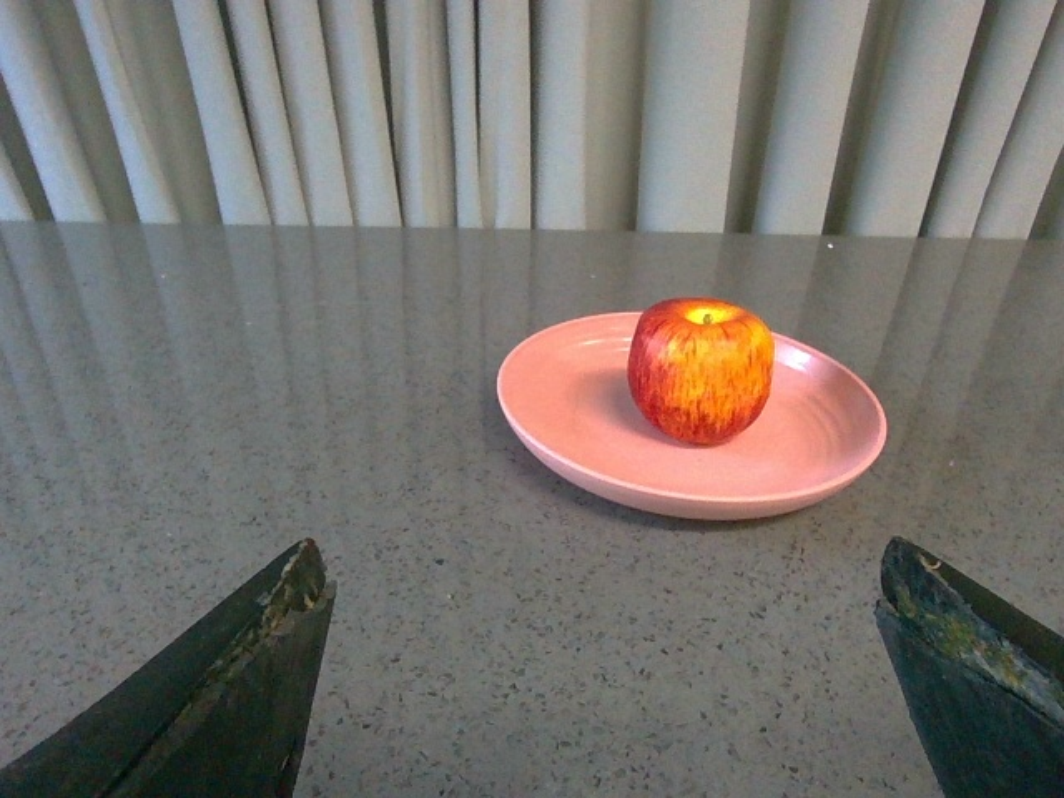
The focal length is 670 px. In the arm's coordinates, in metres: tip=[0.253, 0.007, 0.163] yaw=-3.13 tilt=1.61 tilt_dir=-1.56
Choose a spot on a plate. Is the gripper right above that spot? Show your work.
Plate: at (576, 401)
Where the gripper would land: below the picture
Gap right in the picture ≈ 0.021 m
Gap up in the picture ≈ 0.253 m
Picture right, in the arm's axes = (cos(yaw), sin(yaw)) = (cos(-3.13), sin(-3.13)) = (-1.000, -0.012)
Picture up, in the arm's axes = (-sin(yaw), cos(yaw)) = (0.012, -1.000)
Move = gap right * picture right + gap up * picture up = 0.021 * (-1.000, -0.012) + 0.253 * (0.012, -1.000) = (-0.018, -0.253) m
New position = tip + move = (0.253, 0.007) + (-0.018, -0.253) = (0.235, -0.246) m
Distance to move = sqrt((-0.018)^2 + (-0.253)^2) = 0.254 m
Lined up (within 0.02 m)? 0.254 >= 0.02, so no
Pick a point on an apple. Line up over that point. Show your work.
Apple: at (699, 369)
Where the gripper would land: below the picture
Gap right in the picture ≈ 0.070 m
Gap up in the picture ≈ 0.196 m
Picture right, in the arm's axes = (cos(yaw), sin(yaw)) = (cos(-3.13), sin(-3.13)) = (-1.000, -0.012)
Picture up, in the arm's axes = (-sin(yaw), cos(yaw)) = (0.012, -1.000)
Move = gap right * picture right + gap up * picture up = 0.070 * (-1.000, -0.012) + 0.196 * (0.012, -1.000) = (-0.068, -0.197) m
New position = tip + move = (0.253, 0.007) + (-0.068, -0.197) = (0.185, -0.190) m
Distance to move = sqrt((-0.068)^2 + (-0.197)^2) = 0.208 m
Already lined up (within 0.02 m)? 0.208 >= 0.02, so no
